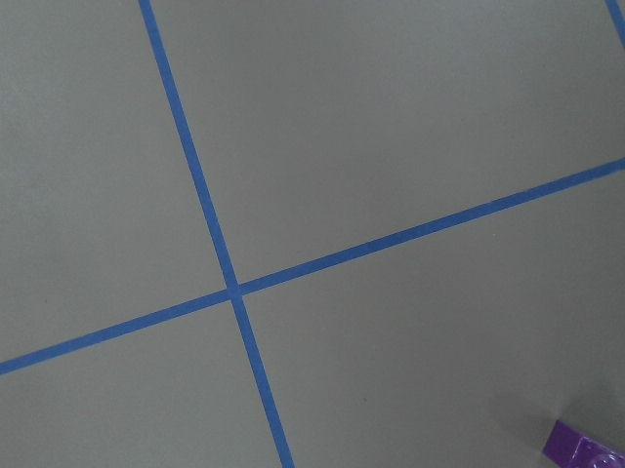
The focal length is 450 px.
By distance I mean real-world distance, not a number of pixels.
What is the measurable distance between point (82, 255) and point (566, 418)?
0.445m

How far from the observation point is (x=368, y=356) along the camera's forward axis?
39.4cm

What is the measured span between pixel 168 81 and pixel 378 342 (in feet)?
0.982

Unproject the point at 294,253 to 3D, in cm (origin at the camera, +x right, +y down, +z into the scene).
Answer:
(-1.6, 1.4, 40.0)

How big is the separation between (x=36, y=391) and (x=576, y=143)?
0.524 meters

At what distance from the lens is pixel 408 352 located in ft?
1.291

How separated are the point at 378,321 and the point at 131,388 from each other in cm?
22.3

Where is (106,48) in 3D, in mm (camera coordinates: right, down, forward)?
(-188, -172, 414)

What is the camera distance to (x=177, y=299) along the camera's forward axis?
39.9 cm

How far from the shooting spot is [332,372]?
394mm

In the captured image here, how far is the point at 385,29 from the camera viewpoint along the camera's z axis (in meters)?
0.411

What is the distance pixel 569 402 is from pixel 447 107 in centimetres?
27.7

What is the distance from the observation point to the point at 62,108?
411 mm

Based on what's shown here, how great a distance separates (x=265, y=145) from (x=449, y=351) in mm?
243

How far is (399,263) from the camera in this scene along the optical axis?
0.398 metres

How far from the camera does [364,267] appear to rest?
1.308 ft

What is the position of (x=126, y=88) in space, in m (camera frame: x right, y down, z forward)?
(-0.169, -0.135, 0.411)

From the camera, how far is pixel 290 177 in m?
0.404
